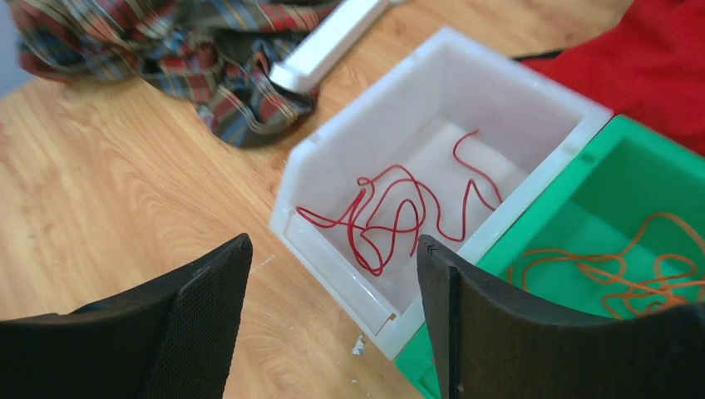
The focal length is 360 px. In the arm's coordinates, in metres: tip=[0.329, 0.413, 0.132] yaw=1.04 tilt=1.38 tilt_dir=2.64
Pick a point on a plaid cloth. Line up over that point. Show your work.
Plaid cloth: pixel (201, 46)
Spot straight below the gripper: (356, 289)
Error right in the image: about -0.141 m
Error up in the image: about 0.227 m
Image right, in the arm's axes = (cos(yaw), sin(yaw)) = (cos(1.04), sin(1.04)) = (0.506, 0.862)
Image up, in the arm's axes = (-sin(yaw), cos(yaw)) = (-0.862, 0.506)
Move = error right * image right + error up * image up = -0.141 * (0.506, 0.862) + 0.227 * (-0.862, 0.506) = (-0.267, -0.007) m
Target = tip + move = (0.329, 0.413) + (-0.267, -0.007) = (0.062, 0.406) m
Distance to move = sqrt((-0.267)^2 + (-0.007)^2) = 0.267 m
Already lined up (within 0.02 m)? 0.267 >= 0.02, so no
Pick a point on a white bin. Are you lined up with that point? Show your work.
White bin: pixel (456, 91)
Spot straight below the gripper: (356, 289)
Error right in the image: about 0.077 m
Error up in the image: about 0.145 m
Image right, in the arm's axes = (cos(yaw), sin(yaw)) = (cos(1.04), sin(1.04)) = (0.506, 0.862)
Image up, in the arm's axes = (-sin(yaw), cos(yaw)) = (-0.862, 0.506)
Move = error right * image right + error up * image up = 0.077 * (0.506, 0.862) + 0.145 * (-0.862, 0.506) = (-0.086, 0.140) m
Target = tip + move = (0.329, 0.413) + (-0.086, 0.140) = (0.243, 0.553) m
Distance to move = sqrt((-0.086)^2 + 0.140^2) = 0.164 m
Lined up (within 0.02 m)? 0.164 >= 0.02, so no
